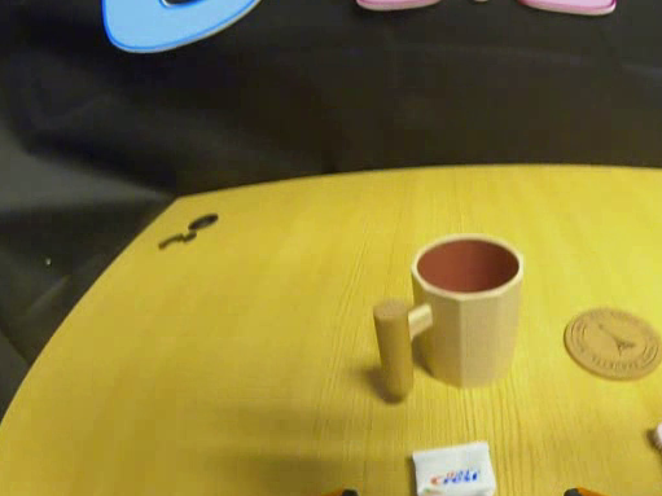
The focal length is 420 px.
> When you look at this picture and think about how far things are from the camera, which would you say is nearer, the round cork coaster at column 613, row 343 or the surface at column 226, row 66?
round cork coaster at column 613, row 343
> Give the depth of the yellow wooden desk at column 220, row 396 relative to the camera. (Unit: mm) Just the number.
342
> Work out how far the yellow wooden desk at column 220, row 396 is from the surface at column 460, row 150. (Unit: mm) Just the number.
529
